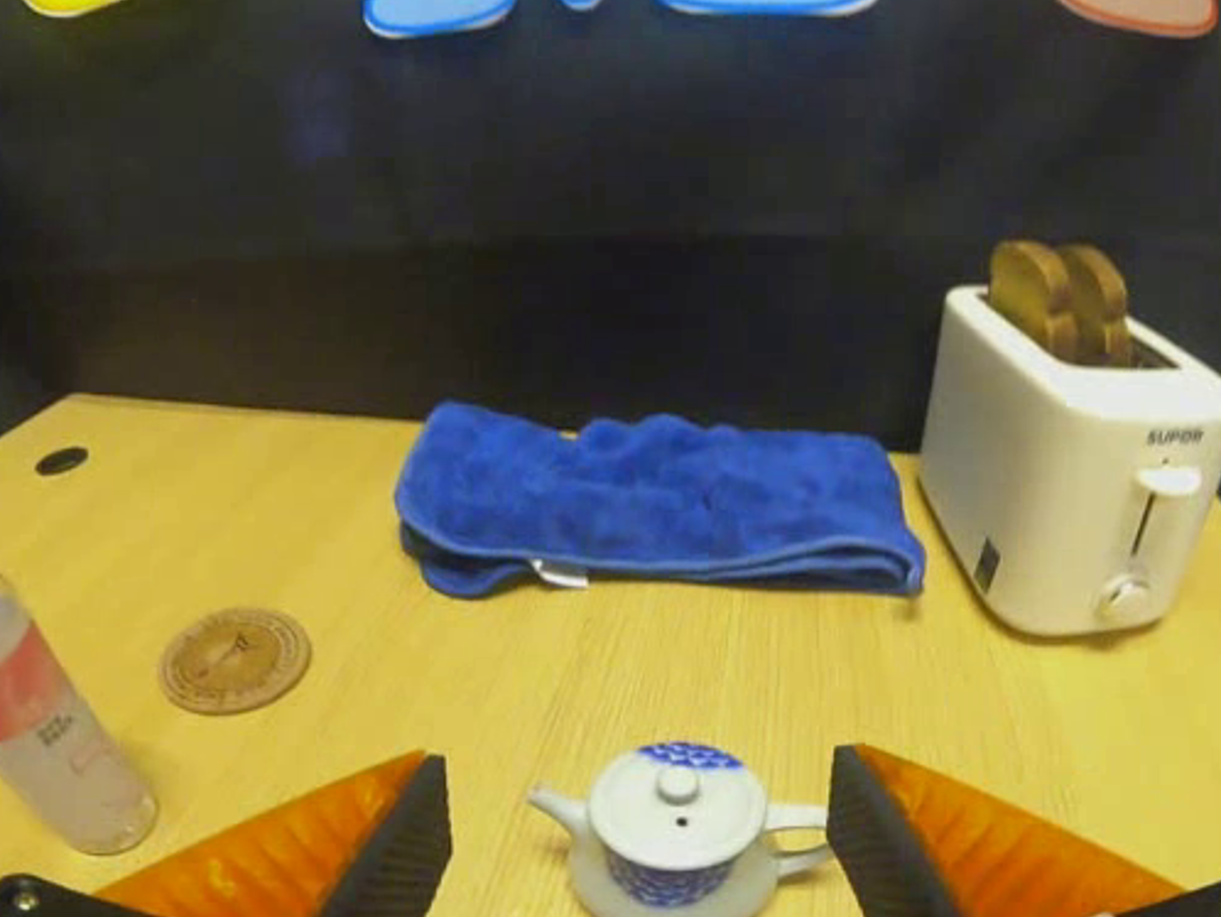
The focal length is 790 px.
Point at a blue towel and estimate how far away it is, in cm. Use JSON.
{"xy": [646, 501], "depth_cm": 48.5}
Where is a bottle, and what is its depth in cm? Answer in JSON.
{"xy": [79, 788], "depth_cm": 22.9}
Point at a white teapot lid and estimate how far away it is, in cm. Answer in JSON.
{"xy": [680, 800], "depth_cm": 23.2}
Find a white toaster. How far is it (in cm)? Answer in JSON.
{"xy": [1072, 452], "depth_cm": 33.9}
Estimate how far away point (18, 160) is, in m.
0.553
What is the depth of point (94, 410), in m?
0.712
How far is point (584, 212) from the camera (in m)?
0.546
